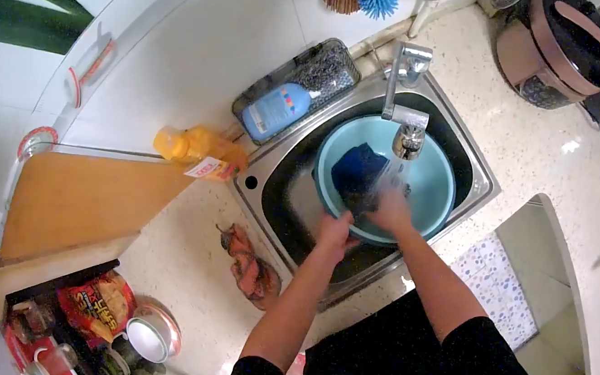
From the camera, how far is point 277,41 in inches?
16.68

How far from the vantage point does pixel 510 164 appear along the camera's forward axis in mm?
555

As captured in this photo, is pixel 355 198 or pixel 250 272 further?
pixel 355 198

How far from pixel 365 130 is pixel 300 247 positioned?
394mm

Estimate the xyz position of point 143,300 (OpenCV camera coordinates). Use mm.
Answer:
(-494, 333, 711)

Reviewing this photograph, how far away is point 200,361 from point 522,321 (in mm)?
1758

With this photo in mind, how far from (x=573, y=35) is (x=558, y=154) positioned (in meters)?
0.365

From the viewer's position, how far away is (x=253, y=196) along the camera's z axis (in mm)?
663

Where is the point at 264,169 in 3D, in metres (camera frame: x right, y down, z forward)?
(-0.086, -0.043, 0.666)

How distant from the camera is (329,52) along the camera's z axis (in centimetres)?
45.3

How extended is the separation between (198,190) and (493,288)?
1.567 meters

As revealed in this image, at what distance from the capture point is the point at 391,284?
0.607 m

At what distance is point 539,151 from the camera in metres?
0.538

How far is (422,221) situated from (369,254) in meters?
0.184

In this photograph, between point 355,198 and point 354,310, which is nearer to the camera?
point 354,310

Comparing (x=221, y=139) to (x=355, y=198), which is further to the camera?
(x=355, y=198)

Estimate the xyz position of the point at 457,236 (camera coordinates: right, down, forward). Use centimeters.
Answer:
(36.9, 11.7, 58.0)

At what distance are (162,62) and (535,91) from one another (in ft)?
2.377

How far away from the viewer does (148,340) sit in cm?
61.4

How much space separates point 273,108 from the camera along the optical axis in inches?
20.14

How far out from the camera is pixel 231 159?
63.8 centimetres
